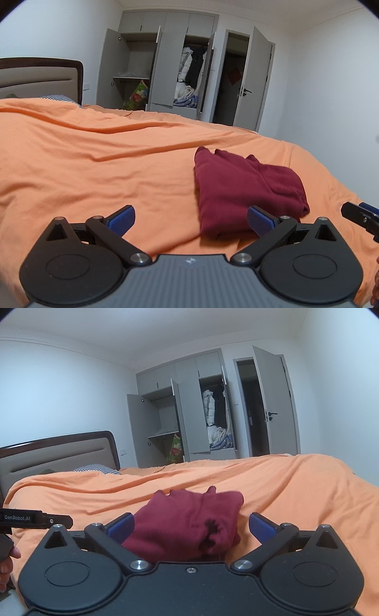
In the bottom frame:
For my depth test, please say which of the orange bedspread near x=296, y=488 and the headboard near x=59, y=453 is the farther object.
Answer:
Looks like the headboard.
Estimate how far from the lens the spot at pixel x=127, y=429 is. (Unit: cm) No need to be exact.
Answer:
Around 288 centimetres.
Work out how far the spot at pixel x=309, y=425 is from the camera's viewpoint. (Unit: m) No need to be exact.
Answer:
It's about 2.51 metres away.
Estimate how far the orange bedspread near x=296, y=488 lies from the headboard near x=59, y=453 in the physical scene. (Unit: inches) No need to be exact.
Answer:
Close to 80 inches.
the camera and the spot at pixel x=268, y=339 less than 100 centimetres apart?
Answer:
no
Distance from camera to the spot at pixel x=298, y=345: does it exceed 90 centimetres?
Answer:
yes
